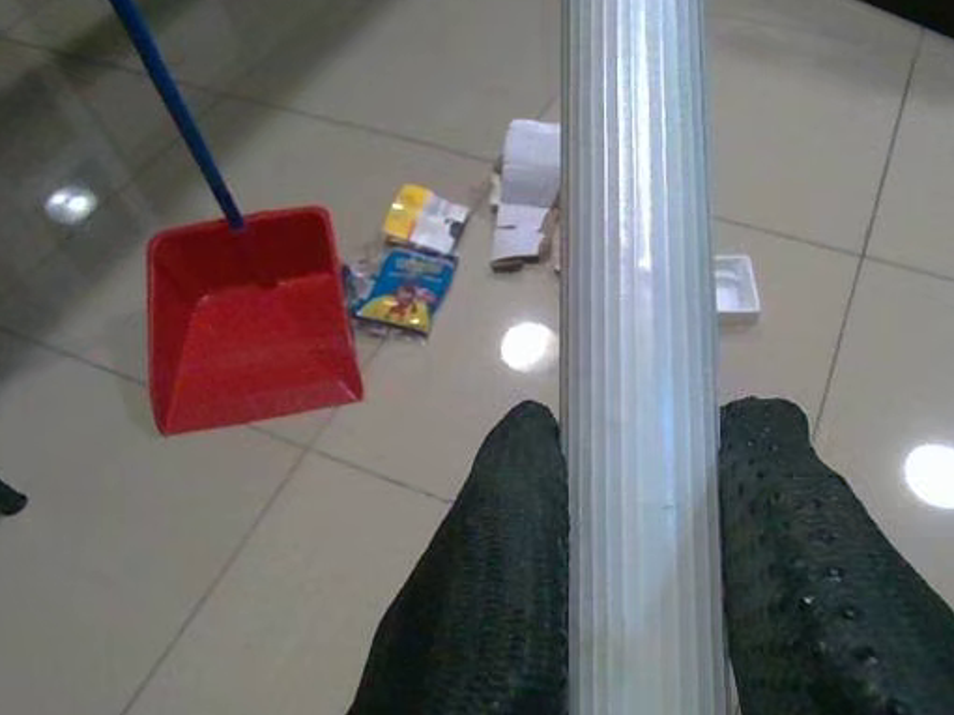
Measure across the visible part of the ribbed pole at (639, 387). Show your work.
True size ~ 1.9 cm
Endpoints: (563, 389), (713, 386)
Apparent size = sqrt((713 - 563)**2 + (389 - 386)**2) = 150 px
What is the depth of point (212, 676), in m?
0.793
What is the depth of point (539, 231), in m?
1.119
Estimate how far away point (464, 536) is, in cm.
8.3
